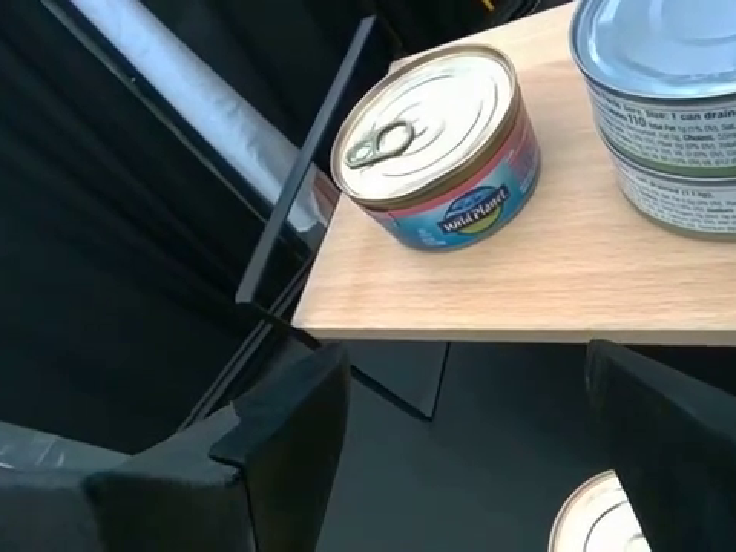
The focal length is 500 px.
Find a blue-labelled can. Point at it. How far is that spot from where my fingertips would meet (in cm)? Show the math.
Where the fingertips would meet: at (462, 368), depth ≈ 11.0 cm
Blue-labelled can: at (434, 154), depth ≈ 18.8 cm
Ahead = object depth - fingertip depth = 18.8 - 11.0 = 7.8 cm
Right of the fingertips ≈ -0.3 cm
Down from the fingertips ≈ -6.7 cm
Distance = √(ahead² + right² + down²) = √(7.8² + (-0.3)² + (-6.7)²) = 10.3 cm
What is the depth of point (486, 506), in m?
0.299
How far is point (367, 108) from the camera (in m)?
0.229
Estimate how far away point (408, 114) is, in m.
0.213
